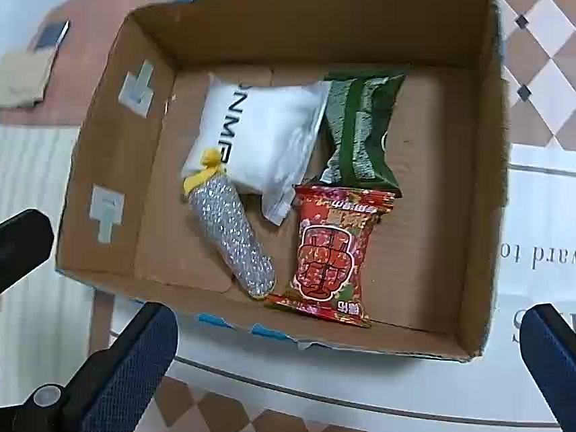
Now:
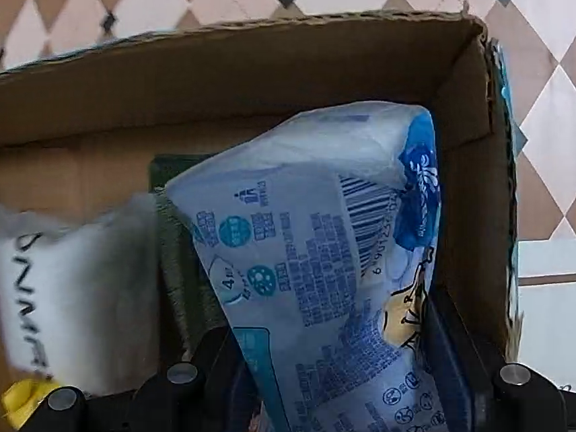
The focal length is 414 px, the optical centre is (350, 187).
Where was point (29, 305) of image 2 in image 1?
[234, 119]
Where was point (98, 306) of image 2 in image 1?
[282, 128]
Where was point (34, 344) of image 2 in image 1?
[226, 145]
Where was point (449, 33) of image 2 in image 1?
[481, 0]
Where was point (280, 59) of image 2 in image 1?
[418, 9]
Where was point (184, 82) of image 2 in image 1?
[372, 17]
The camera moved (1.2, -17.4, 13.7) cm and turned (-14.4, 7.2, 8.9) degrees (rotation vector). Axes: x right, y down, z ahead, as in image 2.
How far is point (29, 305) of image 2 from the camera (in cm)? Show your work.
In image 1: (234, 119)
Lens distortion: too large to triangulate
Depth by eye ≈ 15.5 cm
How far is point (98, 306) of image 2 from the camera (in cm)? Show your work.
In image 1: (282, 128)
Lens distortion: too large to triangulate
Depth by eye ≈ 16.7 cm
